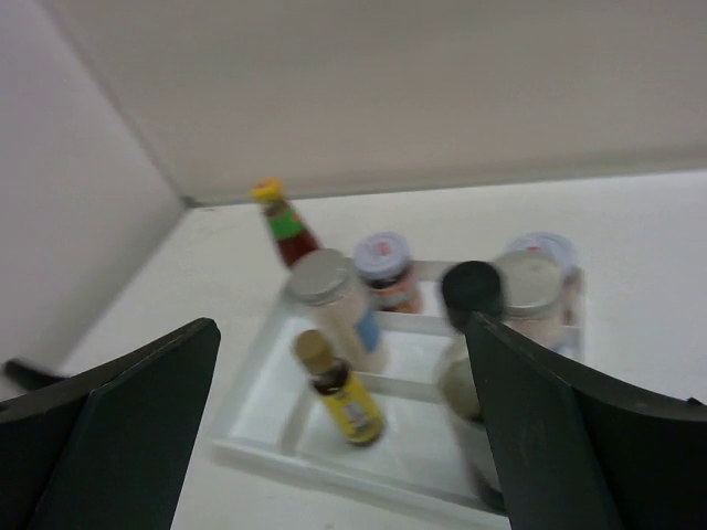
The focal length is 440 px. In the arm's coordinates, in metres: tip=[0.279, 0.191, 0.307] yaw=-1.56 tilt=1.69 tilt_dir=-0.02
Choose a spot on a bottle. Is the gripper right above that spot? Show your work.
Bottle: pixel (295, 242)
Where the gripper would land: below the picture
Gap right in the picture: about -0.124 m
Gap up in the picture: about 0.289 m
Picture right, in the arm's axes = (cos(yaw), sin(yaw)) = (cos(-1.56), sin(-1.56)) = (0.011, -1.000)
Picture up, in the arm's axes = (-sin(yaw), cos(yaw)) = (1.000, 0.011)
Move = gap right * picture right + gap up * picture up = -0.124 * (0.011, -1.000) + 0.289 * (1.000, 0.011) = (0.288, 0.127) m
New position = tip + move = (0.279, 0.191) + (0.288, 0.127) = (0.567, 0.318) m
Distance to move = sqrt(0.288^2 + 0.127^2) = 0.315 m
Lined up (within 0.02 m)? 0.315 >= 0.02, so no
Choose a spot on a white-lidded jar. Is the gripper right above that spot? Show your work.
White-lidded jar: pixel (325, 284)
Where the gripper would land: below the picture
Gap right in the picture: about -0.068 m
Gap up in the picture: about 0.172 m
Picture right, in the arm's axes = (cos(yaw), sin(yaw)) = (cos(-1.56), sin(-1.56)) = (0.011, -1.000)
Picture up, in the arm's axes = (-sin(yaw), cos(yaw)) = (1.000, 0.011)
Move = gap right * picture right + gap up * picture up = -0.068 * (0.011, -1.000) + 0.172 * (1.000, 0.011) = (0.171, 0.070) m
New position = tip + move = (0.279, 0.191) + (0.171, 0.070) = (0.450, 0.261) m
Distance to move = sqrt(0.171^2 + 0.070^2) = 0.185 m
Lined up (within 0.02 m)? 0.185 >= 0.02, so no
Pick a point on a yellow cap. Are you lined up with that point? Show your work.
Yellow cap: pixel (266, 190)
Where the gripper would land: below the picture
Gap right in the picture: about -0.127 m
Gap up in the picture: about 0.295 m
Picture right, in the arm's axes = (cos(yaw), sin(yaw)) = (cos(-1.56), sin(-1.56)) = (0.011, -1.000)
Picture up, in the arm's axes = (-sin(yaw), cos(yaw)) = (1.000, 0.011)
Move = gap right * picture right + gap up * picture up = -0.127 * (0.011, -1.000) + 0.295 * (1.000, 0.011) = (0.294, 0.130) m
New position = tip + move = (0.279, 0.191) + (0.294, 0.130) = (0.573, 0.321) m
Distance to move = sqrt(0.294^2 + 0.130^2) = 0.321 m
Lined up (within 0.02 m)? 0.321 >= 0.02, so no
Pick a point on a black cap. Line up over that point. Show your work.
Black cap: pixel (470, 286)
Where the gripper would land: below the picture
Gap right in the picture: about 0.046 m
Gap up in the picture: about 0.043 m
Picture right, in the arm's axes = (cos(yaw), sin(yaw)) = (cos(-1.56), sin(-1.56)) = (0.011, -1.000)
Picture up, in the arm's axes = (-sin(yaw), cos(yaw)) = (1.000, 0.011)
Move = gap right * picture right + gap up * picture up = 0.046 * (0.011, -1.000) + 0.043 * (1.000, 0.011) = (0.044, -0.046) m
New position = tip + move = (0.279, 0.191) + (0.044, -0.046) = (0.323, 0.145) m
Distance to move = sqrt(0.044^2 + (-0.046)^2) = 0.064 m
Lined up to begin with (within 0.02 m)? 0.064 >= 0.02, so no
